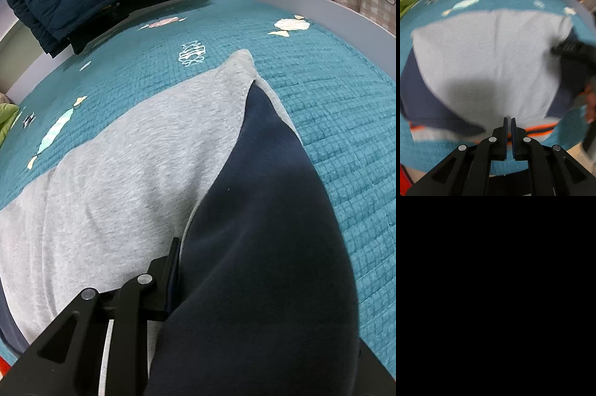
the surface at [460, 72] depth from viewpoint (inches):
6
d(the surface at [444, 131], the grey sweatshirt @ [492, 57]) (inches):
6
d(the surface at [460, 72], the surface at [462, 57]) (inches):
1
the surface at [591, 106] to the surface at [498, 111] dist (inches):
5
